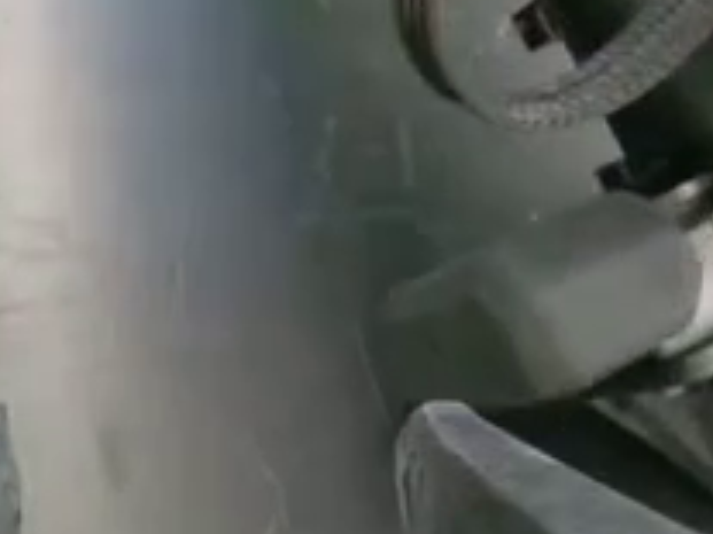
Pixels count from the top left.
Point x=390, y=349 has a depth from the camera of 0.264m.
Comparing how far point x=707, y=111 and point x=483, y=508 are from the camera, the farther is point x=707, y=111.
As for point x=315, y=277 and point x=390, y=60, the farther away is point x=390, y=60.
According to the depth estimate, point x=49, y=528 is 0.237m from the camera.
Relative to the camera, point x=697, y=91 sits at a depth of 0.244m.
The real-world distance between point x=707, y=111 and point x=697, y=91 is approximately 0.005m.
